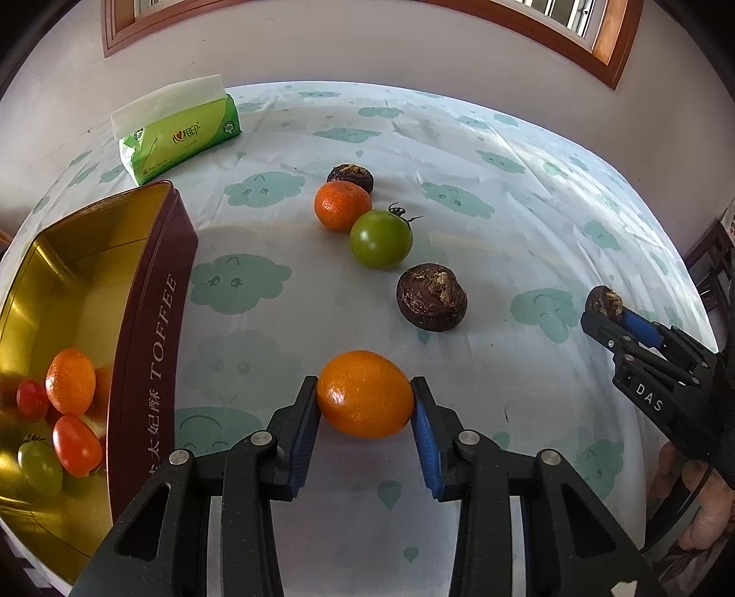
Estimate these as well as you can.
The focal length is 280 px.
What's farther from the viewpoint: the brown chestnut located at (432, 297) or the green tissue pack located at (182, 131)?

That's the green tissue pack.

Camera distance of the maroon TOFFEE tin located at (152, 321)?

Somewhere near 4 inches.

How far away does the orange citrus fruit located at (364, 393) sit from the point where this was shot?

Depth: 4 inches.

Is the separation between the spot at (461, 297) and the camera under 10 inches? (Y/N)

Y.

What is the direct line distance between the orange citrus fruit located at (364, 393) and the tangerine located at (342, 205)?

The distance is about 5 inches.

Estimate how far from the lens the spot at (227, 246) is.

The camera is 7 inches from the spot at (227, 246).

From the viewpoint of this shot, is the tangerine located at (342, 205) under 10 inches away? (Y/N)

Y.

